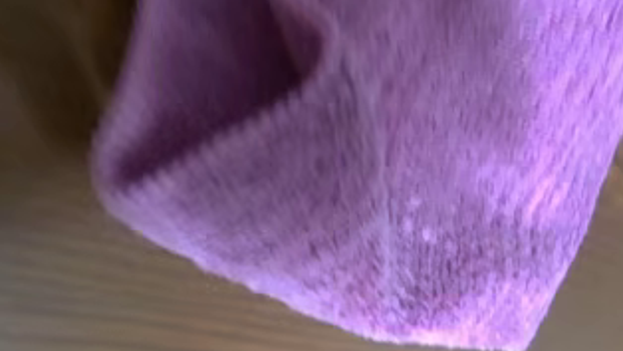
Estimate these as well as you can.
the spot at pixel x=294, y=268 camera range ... 13 centimeters
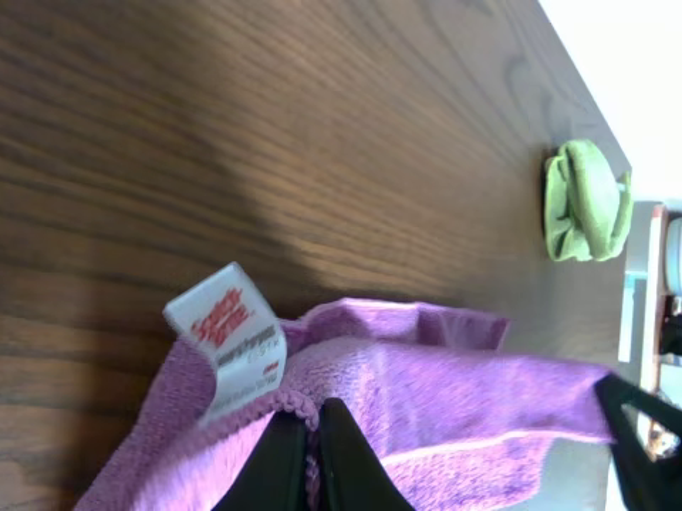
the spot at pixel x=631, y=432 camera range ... 26 centimeters
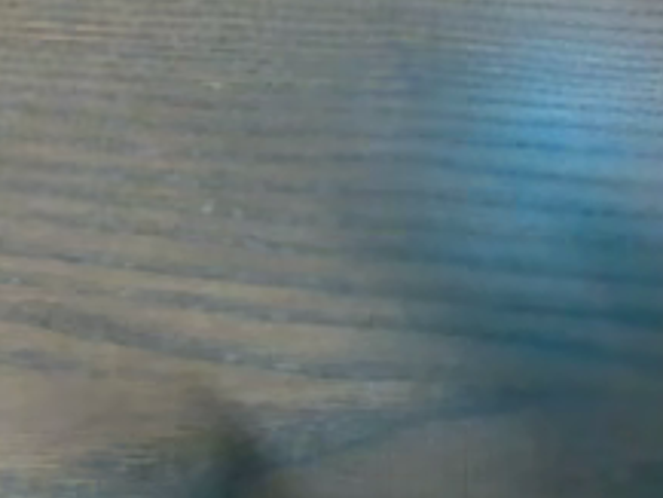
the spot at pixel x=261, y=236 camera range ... 20 centimeters
